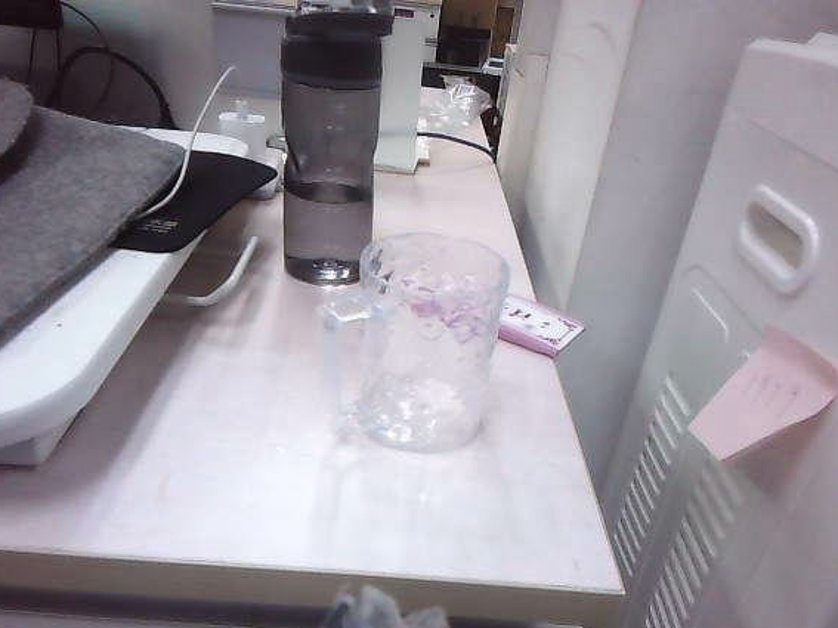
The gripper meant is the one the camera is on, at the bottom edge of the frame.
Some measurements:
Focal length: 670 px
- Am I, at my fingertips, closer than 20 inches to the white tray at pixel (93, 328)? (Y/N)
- Y.
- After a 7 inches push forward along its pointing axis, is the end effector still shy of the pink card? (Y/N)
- Y.
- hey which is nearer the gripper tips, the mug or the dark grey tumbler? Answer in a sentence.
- If you compare the mug and the dark grey tumbler, the one nearest the gripper jaws is the mug.
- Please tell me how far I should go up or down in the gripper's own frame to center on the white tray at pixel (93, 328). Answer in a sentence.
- The TCP, moving up or down in gripper coordinates to center on the white tray at pixel (93, 328), needs to go 3.0 inches down.
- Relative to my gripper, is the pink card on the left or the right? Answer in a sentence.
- To center on the pink card, the arm must translate right.
